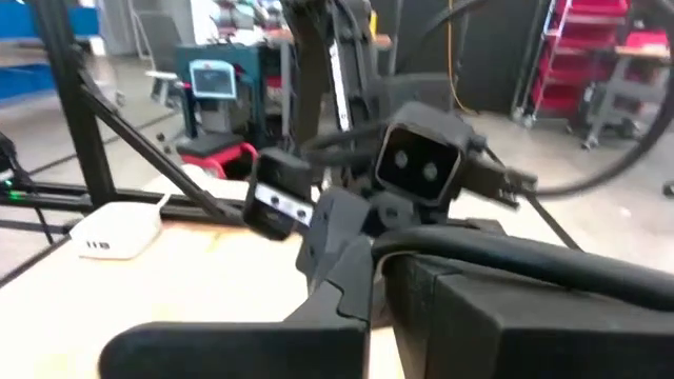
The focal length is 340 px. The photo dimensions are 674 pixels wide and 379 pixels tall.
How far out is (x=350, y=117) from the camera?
12.70 inches

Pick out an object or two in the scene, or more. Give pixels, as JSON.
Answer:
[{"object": "cable", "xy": [495, 253]}]

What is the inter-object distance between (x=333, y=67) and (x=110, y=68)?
199.58 inches

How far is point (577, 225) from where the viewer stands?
2.13 metres

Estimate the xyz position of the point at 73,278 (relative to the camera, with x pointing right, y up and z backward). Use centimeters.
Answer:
(-38.3, -12.5, -48.6)

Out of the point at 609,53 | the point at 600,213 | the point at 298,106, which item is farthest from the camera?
the point at 609,53

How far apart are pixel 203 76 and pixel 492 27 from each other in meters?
3.47

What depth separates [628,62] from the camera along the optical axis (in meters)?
3.23

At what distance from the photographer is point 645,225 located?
2.18m

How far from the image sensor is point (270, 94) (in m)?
2.58

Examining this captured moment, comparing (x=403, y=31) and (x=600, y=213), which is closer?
(x=600, y=213)

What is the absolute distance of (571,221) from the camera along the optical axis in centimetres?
217.3

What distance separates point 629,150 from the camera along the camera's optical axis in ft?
11.64

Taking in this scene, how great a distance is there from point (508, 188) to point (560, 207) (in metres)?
2.58

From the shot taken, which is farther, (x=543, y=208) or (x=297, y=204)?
(x=543, y=208)

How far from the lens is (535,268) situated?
61 millimetres

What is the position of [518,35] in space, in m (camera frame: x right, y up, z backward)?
(2.157, 1.874, -4.058)

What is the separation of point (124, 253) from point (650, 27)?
14.508ft
